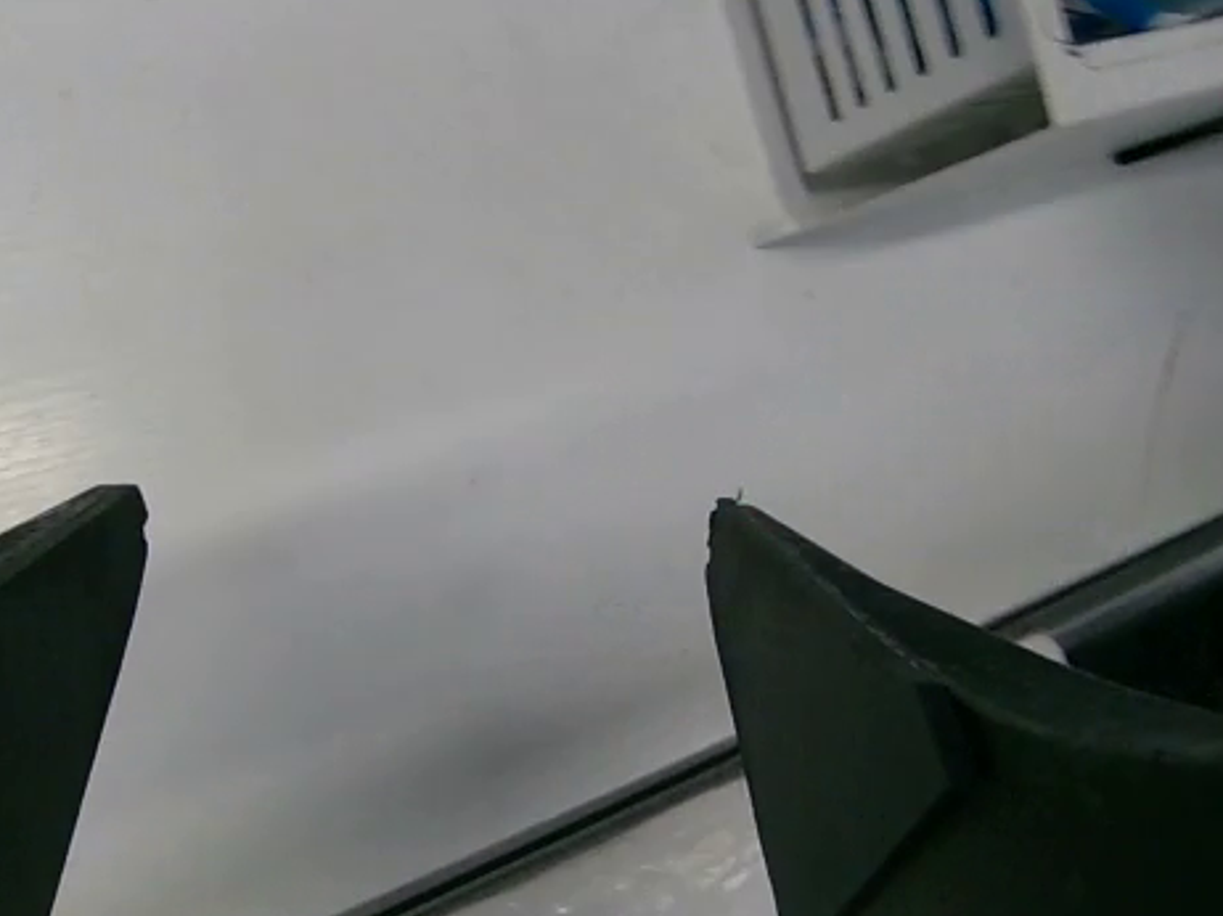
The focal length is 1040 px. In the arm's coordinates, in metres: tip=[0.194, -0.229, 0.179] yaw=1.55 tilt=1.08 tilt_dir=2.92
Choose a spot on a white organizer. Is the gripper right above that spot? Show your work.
White organizer: at (917, 64)
Going straight down, the gripper lands at: (243, 543)
Gap right in the picture ≈ 0.173 m
Gap up in the picture ≈ 0.138 m
Picture right, in the arm's axes = (cos(yaw), sin(yaw)) = (cos(1.55), sin(1.55)) = (0.021, 1.000)
Picture up, in the arm's axes = (-sin(yaw), cos(yaw)) = (-1.000, 0.021)
Move = gap right * picture right + gap up * picture up = 0.173 * (0.021, 1.000) + 0.138 * (-1.000, 0.021) = (-0.134, 0.176) m
New position = tip + move = (0.194, -0.229) + (-0.134, 0.176) = (0.060, -0.053) m
Length of the move = sqrt((-0.134)^2 + 0.176^2) = 0.221 m
Lined up (within 0.02 m)? 0.221 >= 0.02, so no
